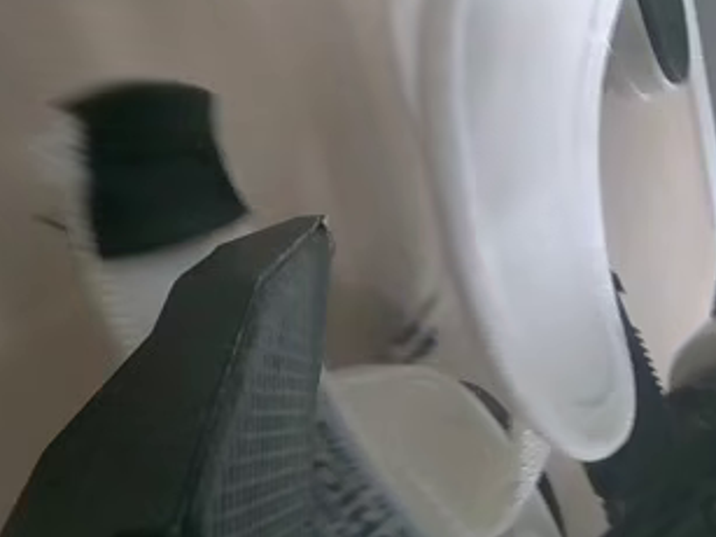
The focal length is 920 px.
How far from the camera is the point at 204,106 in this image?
12.6 cm

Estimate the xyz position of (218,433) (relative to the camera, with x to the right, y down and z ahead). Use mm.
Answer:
(-10, 12, 68)

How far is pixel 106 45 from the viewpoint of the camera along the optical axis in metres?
0.119

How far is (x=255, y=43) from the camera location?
14.9 cm

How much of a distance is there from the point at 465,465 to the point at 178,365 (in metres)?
0.070

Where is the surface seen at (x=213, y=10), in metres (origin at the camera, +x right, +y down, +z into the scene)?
(-0.022, -0.039, 0.141)

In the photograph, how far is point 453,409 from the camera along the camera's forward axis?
141 millimetres

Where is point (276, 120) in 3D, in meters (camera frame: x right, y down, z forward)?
(-0.013, -0.024, 0.153)

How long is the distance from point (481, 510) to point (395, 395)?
20mm

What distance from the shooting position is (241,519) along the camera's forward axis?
0.072 m

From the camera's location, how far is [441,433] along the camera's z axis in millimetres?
137

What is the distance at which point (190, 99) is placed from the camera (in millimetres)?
124

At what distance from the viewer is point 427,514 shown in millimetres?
120

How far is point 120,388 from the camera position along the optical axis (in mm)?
76
